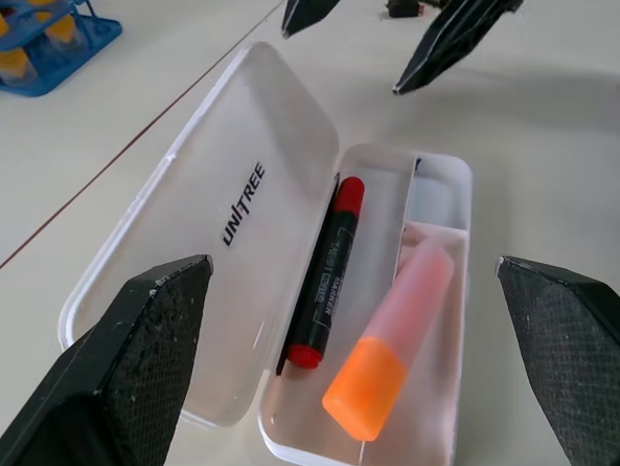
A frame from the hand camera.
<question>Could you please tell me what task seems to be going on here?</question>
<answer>The robot seems to be packing items into or taking them out of an open pencil case.</answer>
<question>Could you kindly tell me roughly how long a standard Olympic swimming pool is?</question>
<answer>About 50 metres</answer>
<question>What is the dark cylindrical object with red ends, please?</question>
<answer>It is a marker pen.</answer>
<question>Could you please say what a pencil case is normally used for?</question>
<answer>Storing pens and pencils</answer>
<question>Compare the depth of the tray at pixel x=433, y=197 and the spot at pixel x=342, y=302. Which is farther?</question>
<answer>The tray at pixel x=433, y=197</answer>
